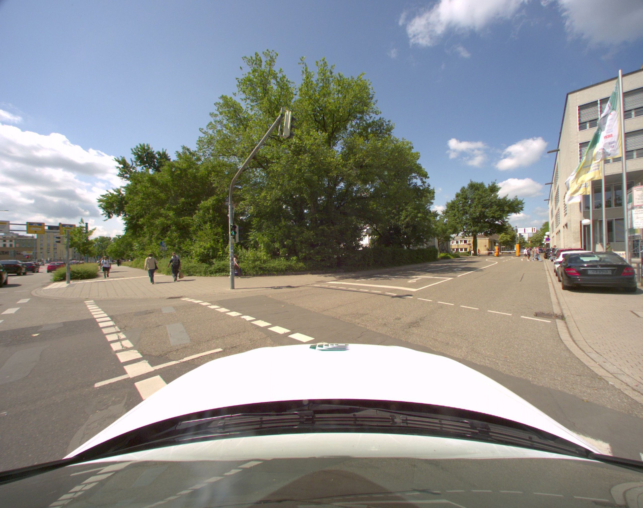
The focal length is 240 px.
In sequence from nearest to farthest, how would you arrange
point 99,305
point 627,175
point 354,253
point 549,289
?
1. point 99,305
2. point 549,289
3. point 354,253
4. point 627,175

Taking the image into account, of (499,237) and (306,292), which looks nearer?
(306,292)

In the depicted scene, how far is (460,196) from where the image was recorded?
190 ft

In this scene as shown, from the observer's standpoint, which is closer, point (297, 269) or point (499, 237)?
point (297, 269)

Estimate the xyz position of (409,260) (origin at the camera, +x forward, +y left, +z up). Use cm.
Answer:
(3039, -1051, -95)

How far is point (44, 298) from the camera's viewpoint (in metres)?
10.4

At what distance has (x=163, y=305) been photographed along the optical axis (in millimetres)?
7795

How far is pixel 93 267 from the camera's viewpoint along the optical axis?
2139cm

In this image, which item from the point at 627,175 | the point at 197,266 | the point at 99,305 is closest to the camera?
the point at 99,305

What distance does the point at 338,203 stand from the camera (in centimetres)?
2119

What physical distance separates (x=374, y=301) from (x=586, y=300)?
6.23 metres

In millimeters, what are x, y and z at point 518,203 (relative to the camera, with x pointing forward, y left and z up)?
(55637, -44610, 11142)

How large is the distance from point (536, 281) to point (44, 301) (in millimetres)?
21330

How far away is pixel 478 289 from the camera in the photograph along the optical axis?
9.63 meters

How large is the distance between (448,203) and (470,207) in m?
11.2

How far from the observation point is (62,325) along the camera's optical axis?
18.1 ft

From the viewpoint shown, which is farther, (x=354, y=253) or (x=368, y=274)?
(x=354, y=253)

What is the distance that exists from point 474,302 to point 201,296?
10.1m

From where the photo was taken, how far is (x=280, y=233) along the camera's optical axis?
1848cm

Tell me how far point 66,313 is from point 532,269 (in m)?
25.0

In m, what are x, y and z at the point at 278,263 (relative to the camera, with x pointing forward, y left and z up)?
(17.95, 3.54, -0.81)

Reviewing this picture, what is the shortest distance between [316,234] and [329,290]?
1057 cm

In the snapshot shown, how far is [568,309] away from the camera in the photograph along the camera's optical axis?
6.26 metres
